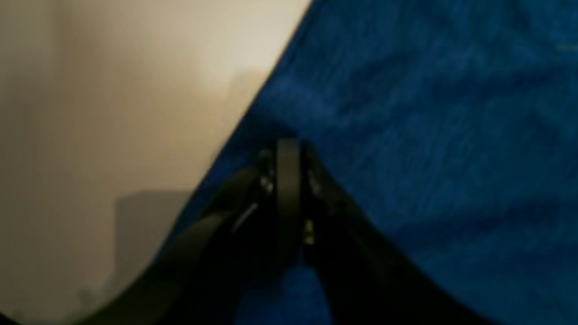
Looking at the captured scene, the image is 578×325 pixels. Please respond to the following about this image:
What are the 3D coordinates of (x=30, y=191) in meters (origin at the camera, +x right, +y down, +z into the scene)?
(-0.122, 0.014, 0.136)

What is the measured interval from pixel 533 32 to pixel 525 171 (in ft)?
0.174

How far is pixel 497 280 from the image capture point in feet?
0.368

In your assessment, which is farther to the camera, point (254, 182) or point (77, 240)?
point (77, 240)

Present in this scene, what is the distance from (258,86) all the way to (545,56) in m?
0.111

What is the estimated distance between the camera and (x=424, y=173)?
4.61 inches

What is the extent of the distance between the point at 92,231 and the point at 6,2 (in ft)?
0.394

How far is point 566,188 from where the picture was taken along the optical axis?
111mm

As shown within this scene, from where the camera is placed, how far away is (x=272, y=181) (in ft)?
0.331

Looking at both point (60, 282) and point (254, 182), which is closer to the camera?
point (254, 182)

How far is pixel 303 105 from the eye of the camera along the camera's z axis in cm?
12.3

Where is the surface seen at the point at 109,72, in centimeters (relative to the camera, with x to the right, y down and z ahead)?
(-8.1, -4.0, 13.3)

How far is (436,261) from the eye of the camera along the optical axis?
0.115 meters

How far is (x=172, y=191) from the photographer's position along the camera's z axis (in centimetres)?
12.7

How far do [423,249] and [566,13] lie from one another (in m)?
0.105

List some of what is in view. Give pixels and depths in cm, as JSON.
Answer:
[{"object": "t-shirt", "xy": [448, 139], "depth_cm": 11.7}, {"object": "table", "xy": [67, 112], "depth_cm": 13.5}]

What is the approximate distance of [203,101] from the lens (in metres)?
0.127
